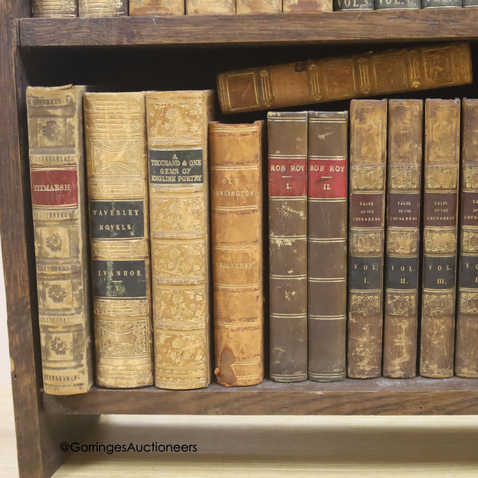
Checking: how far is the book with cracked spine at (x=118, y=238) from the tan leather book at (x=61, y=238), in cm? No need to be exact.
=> 4
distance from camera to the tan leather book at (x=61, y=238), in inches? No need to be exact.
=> 25
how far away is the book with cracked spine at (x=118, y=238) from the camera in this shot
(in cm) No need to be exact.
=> 64
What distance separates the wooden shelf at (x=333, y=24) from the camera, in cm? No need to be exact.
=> 62
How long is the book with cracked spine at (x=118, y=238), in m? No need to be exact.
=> 0.19
